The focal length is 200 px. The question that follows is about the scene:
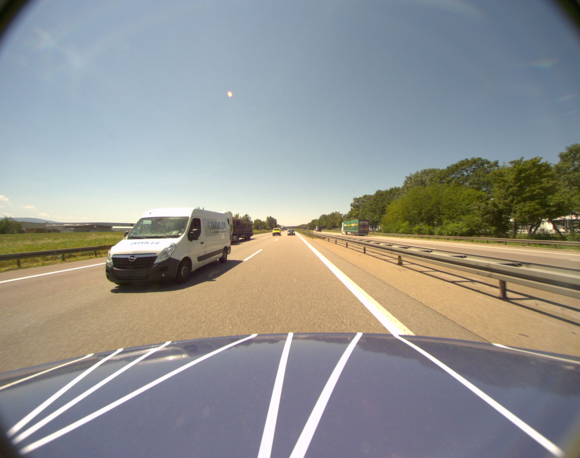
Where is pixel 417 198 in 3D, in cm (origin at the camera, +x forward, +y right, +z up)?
(4240, 2632, 680)

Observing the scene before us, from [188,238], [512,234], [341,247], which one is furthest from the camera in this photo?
[512,234]

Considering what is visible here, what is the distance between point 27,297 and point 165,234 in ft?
12.1

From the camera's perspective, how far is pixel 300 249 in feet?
51.5

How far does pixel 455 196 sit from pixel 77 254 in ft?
161

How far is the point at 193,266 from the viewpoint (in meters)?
6.66

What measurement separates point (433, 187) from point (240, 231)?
40794mm

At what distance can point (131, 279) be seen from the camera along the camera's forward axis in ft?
18.0

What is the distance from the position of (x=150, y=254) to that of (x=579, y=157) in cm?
4556

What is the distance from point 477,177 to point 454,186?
760 cm

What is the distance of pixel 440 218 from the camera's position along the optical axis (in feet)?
124

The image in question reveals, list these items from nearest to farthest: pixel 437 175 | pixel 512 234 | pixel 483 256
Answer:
pixel 483 256 → pixel 512 234 → pixel 437 175

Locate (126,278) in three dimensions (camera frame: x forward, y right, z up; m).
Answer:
(5.48, -4.42, -1.26)

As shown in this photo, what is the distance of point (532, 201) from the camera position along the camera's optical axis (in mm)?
22728

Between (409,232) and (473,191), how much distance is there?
1370cm

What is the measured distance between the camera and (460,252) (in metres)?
14.5

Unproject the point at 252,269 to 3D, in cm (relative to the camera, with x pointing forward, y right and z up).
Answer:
(850, -162, -161)

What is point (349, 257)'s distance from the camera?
11.1 meters

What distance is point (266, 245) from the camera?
21.4 m

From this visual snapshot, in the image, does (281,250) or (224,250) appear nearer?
(224,250)

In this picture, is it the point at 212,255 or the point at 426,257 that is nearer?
the point at 426,257

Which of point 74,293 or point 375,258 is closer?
point 74,293

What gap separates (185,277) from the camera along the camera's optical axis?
614cm
